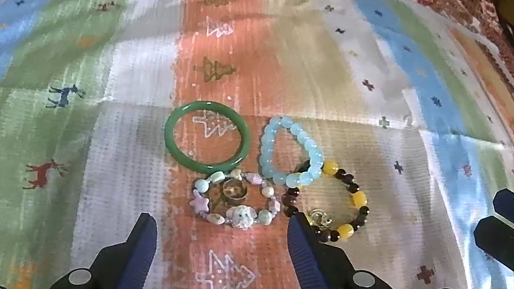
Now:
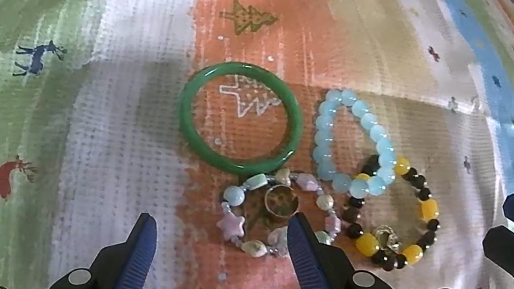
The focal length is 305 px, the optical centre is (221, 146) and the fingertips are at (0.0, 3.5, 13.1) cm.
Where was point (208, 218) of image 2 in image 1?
[184, 201]
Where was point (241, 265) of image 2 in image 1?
[207, 230]
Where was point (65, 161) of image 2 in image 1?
[87, 163]
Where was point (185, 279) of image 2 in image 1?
[168, 239]
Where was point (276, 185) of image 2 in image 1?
[230, 179]
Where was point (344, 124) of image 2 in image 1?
[284, 140]
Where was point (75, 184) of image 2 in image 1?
[94, 177]
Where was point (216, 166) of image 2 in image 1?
[190, 168]
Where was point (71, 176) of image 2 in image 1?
[91, 172]
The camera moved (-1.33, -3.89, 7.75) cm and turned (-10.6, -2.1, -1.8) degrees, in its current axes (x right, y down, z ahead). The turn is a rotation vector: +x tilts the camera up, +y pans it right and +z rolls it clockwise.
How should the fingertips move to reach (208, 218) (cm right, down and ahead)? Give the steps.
In image 1: (184, 201)
Lens distortion: small
Without the rotation = (184, 201) rotated by (10.6, 2.1, 1.8) degrees = (195, 143)
Shift in y = 143 - 218 = -75 px
Pixels from centre = 143 - 146 = -3 px
Depth = (focal length · move down - pixels from centre · move ahead) / shift = (305 · (-3.89) - (-3) · 7.75) / (-75) = (-1186.45 - (-23.25)) / (-75) = -1163.2 / (-75) = 15.5 cm
Right of the camera = (x - centre x) · depth / focal length = (208 - 221) · 15.5 / 305 = -0.7 cm
Down from the camera = (y - centre y) · depth / focal length = (218 - 146) · 15.5 / 305 = 3.7 cm
Offset = (right, down, depth) - fingertips = (-0.7, 3.7, 15.5) - (0.0, 3.5, 13.1) = (-0.7, 0.2, 2.4) cm
If I closed now, would that point be between the fingertips? no
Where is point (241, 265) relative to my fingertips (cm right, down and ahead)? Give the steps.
In image 1: (207, 230)
Lens distortion: small
Without the rotation = (207, 230) rotated by (10.6, 2.1, 1.8) degrees = (217, 171)
Shift in y = 171 - 265 = -94 px
Pixels from centre = 171 - 146 = 25 px
Depth = (focal length · move down - pixels from centre · move ahead) / shift = (305 · (-3.89) - 25 · 7.75) / (-94) = (-1186.45 - 193.75) / (-94) = -1380.2 / (-94) = 14.7 cm
Right of the camera ≈ 1.0 cm
Down from the camera ≈ 6.0 cm
Offset = (right, down, depth) - fingertips = (1.0, 6.0, 14.7) - (0.0, 3.5, 13.1) = (1.0, 2.5, 1.6) cm
If I closed now, would that point be between the fingertips? no
